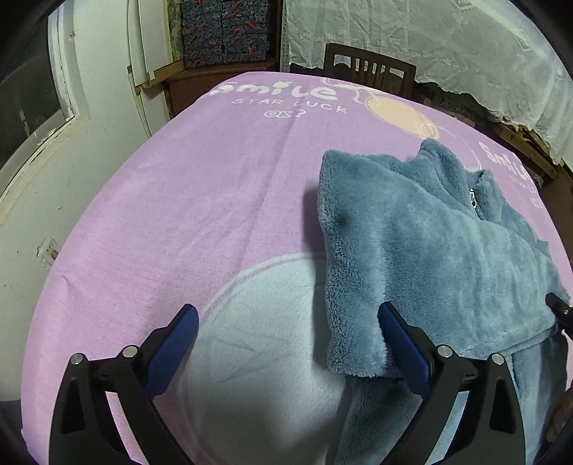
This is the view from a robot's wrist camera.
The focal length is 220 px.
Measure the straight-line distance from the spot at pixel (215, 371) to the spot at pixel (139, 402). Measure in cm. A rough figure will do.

Roughly 7 centimeters in a straight line.

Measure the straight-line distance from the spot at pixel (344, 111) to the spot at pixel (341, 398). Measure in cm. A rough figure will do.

Roughly 37 centimeters in a straight line.

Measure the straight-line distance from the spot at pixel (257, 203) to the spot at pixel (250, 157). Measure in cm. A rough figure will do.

Roughly 7 centimeters in a straight line.

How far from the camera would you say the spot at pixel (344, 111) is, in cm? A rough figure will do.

Close to 30 centimeters.

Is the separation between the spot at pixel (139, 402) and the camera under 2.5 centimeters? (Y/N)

N

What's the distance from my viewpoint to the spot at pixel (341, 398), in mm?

Maybe 98 millimeters.

